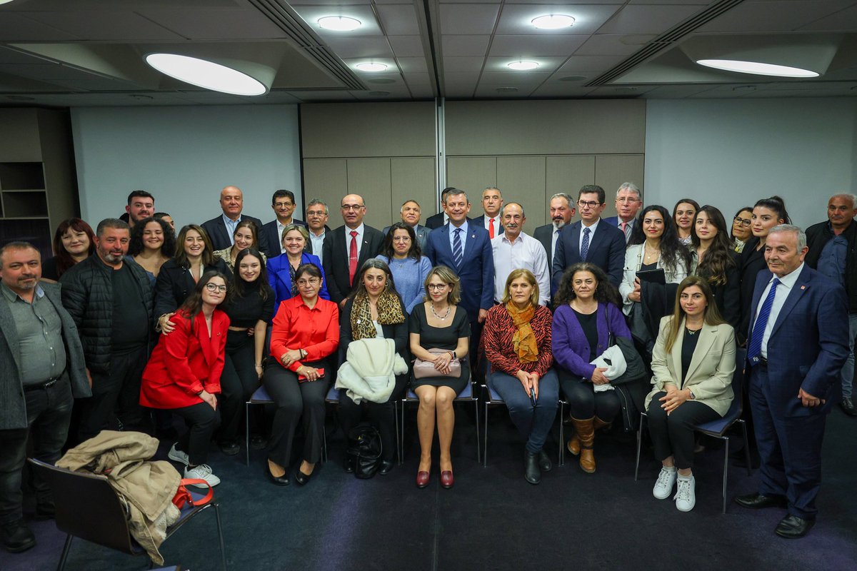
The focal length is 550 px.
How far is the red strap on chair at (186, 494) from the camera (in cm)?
247.9
